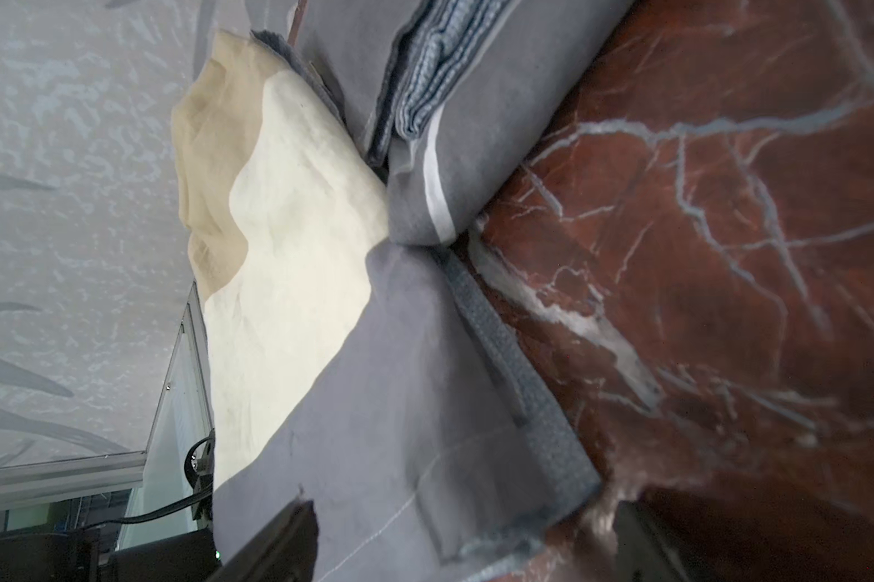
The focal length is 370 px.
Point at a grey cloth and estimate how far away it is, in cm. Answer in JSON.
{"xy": [429, 449], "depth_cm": 11.0}
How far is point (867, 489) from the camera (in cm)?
7.0
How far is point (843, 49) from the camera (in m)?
0.079
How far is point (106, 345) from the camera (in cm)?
45.8
